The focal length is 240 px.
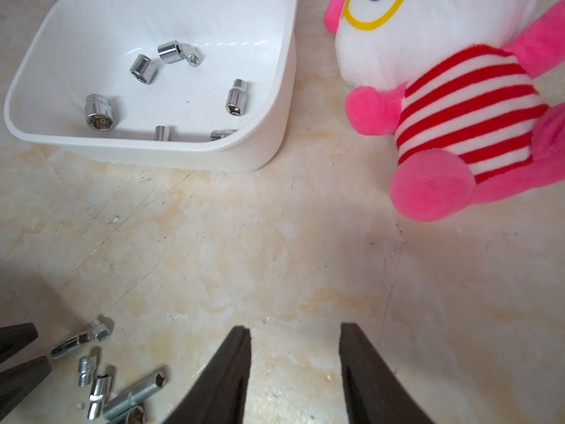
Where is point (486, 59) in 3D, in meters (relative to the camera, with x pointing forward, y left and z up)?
(0.126, -0.113, 0.079)

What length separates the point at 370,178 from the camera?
7.75 inches

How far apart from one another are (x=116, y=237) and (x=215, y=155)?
141 mm

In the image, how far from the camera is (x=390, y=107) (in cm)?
15.3

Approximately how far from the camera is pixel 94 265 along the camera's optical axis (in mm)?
230

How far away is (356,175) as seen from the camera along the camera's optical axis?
0.655 ft

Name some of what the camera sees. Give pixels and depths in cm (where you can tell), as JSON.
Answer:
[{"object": "plush doll", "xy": [464, 117], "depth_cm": 12.9}, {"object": "storage box", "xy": [156, 148]}]

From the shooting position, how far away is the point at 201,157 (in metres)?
0.18

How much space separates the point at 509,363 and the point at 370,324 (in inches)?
3.39

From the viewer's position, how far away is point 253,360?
0.18 metres

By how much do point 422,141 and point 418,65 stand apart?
0.04 meters

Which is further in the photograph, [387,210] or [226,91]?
[226,91]

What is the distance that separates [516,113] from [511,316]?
122mm

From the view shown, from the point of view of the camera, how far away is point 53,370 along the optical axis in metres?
0.21

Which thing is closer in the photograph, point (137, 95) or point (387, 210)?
point (387, 210)

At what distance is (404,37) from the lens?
143 mm

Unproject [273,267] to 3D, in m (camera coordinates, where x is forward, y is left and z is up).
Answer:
(0.194, 0.007, -0.042)

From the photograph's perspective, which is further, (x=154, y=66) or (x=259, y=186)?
(x=154, y=66)
